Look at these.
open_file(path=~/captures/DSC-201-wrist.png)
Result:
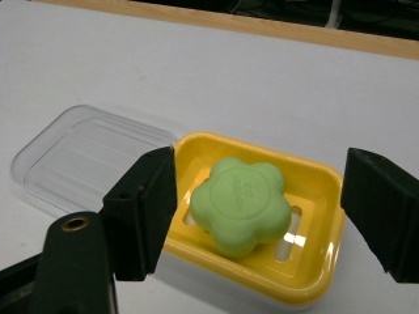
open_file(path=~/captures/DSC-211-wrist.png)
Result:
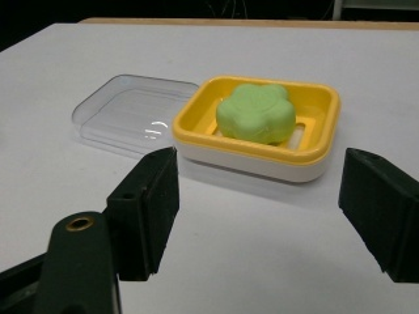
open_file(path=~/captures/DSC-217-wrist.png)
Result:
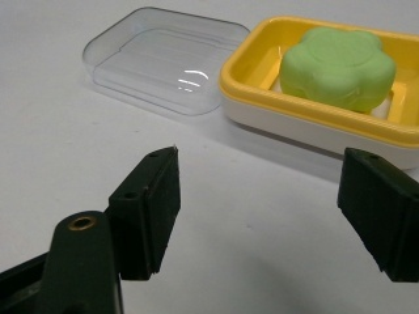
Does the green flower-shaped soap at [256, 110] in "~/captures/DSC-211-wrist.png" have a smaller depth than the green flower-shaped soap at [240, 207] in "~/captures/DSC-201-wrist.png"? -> No.
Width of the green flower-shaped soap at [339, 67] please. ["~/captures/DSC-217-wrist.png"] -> 63 millimetres.
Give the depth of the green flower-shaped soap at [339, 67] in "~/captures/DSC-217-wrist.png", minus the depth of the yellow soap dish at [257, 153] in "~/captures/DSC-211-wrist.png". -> -53 millimetres.
